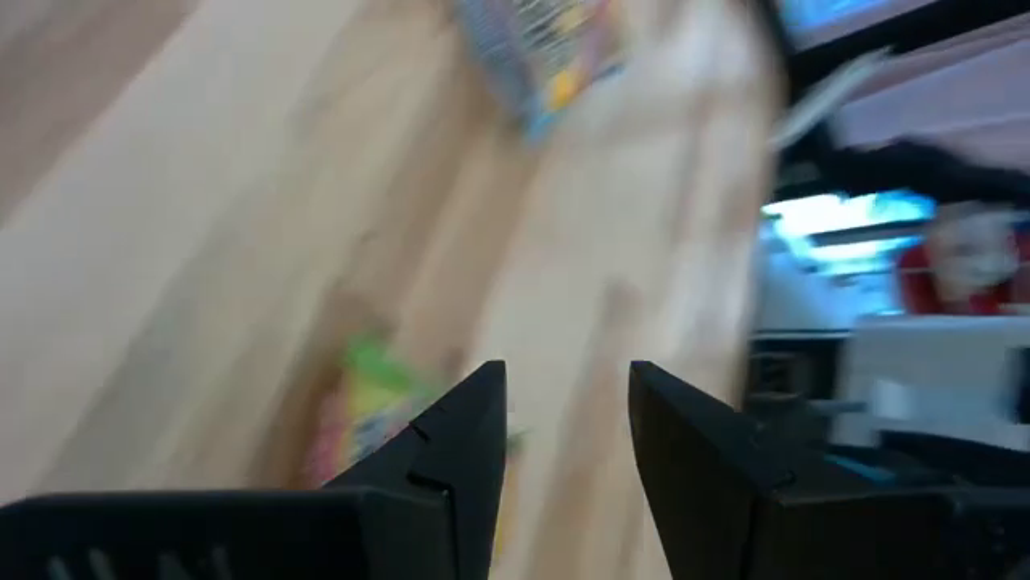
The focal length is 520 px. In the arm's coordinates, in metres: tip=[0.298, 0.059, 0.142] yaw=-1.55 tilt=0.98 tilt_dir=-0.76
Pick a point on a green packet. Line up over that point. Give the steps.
Green packet: at (374, 422)
Where the gripper would land: (288, 416)
Offset right in the picture ≈ 0.027 m
Offset up in the picture ≈ -0.003 m
Picture right, in the arm's axes = (cos(yaw), sin(yaw)) = (cos(-1.55), sin(-1.55)) = (0.021, -1.000)
Picture up, in the arm's axes = (-sin(yaw), cos(yaw)) = (1.000, 0.021)
Move = offset right * picture right + offset up * picture up = 0.027 * (0.021, -1.000) + (-0.003) * (1.000, 0.021) = (-0.002, -0.027) m
Goal = tip + move = (0.298, 0.059) + (-0.002, -0.027) = (0.296, 0.032) m
Distance to move = sqrt((-0.002)^2 + (-0.027)^2) = 0.027 m
Lined up before the move (within 0.02 m)? 0.027 >= 0.02, so no
